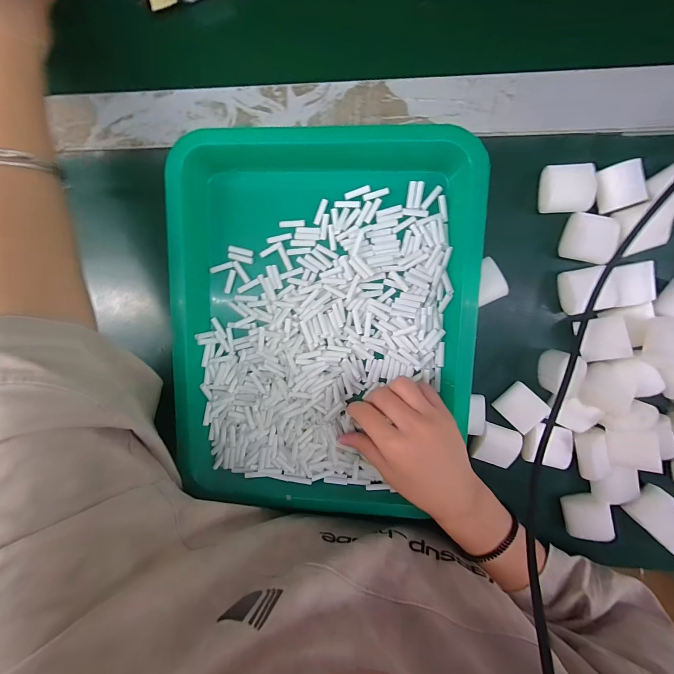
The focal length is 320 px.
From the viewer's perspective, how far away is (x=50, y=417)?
0.591 ft

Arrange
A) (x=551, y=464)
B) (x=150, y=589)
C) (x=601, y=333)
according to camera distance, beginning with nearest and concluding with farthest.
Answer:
(x=150, y=589) < (x=601, y=333) < (x=551, y=464)

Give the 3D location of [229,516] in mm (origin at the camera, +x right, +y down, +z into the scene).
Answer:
(-88, 148, 261)

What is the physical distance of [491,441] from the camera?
0.990ft

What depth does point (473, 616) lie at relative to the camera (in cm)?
21.1

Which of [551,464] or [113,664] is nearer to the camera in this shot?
[113,664]

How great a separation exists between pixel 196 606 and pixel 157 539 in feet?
0.158

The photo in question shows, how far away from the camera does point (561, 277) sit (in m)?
0.275

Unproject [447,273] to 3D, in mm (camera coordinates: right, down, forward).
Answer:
(96, -55, 275)

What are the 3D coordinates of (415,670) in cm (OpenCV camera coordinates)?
(4.5, 19.1, 18.2)

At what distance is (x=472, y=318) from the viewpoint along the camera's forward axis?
0.860ft

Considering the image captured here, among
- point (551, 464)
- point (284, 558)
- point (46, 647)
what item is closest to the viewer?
point (46, 647)

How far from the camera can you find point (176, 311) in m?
0.283

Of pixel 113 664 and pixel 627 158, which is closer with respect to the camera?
pixel 113 664

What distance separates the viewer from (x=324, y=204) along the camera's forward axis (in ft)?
0.932

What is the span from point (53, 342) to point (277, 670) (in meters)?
0.227

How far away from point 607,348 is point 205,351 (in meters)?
0.352

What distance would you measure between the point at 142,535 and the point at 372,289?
246 millimetres

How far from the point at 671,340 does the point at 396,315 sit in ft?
0.707

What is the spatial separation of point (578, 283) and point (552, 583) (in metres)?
0.251

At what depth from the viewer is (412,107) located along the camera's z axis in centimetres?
27.3

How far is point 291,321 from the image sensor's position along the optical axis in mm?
291

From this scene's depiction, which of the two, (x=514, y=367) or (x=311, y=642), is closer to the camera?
(x=311, y=642)
